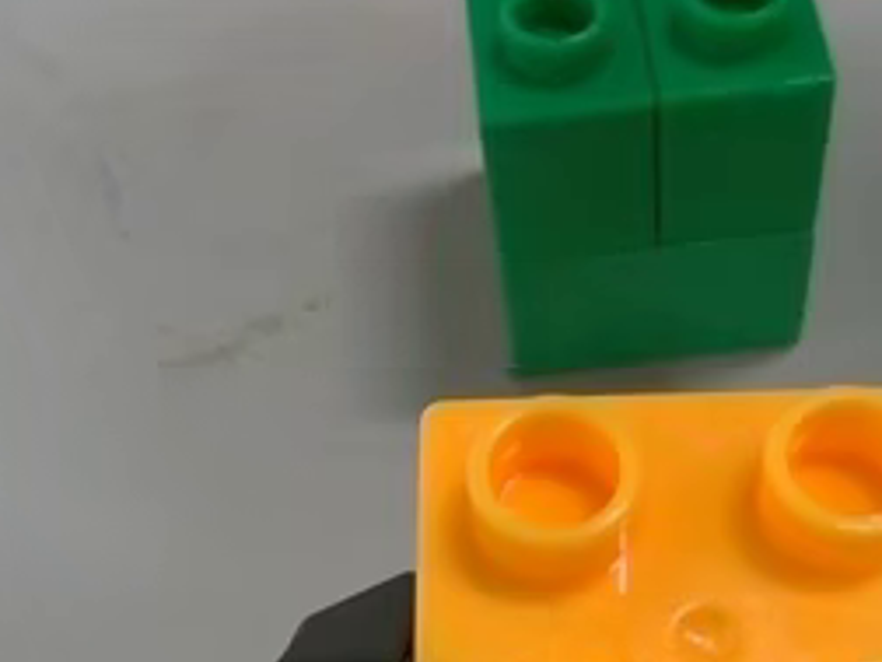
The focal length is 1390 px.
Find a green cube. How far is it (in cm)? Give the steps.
Pixel: (561, 71)
Edges: (473, 67), (643, 47)
Span in the image = √((643 − 473)² + (67 − 47)²) = 171 px
Real span ≈ 1.5 cm
Depth = focal length × real span ÷ span in the image = 1390 × 1.5 ÷ 171 = 12.2 cm
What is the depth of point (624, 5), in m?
0.123
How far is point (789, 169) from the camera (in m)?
0.124
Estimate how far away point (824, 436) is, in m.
0.087
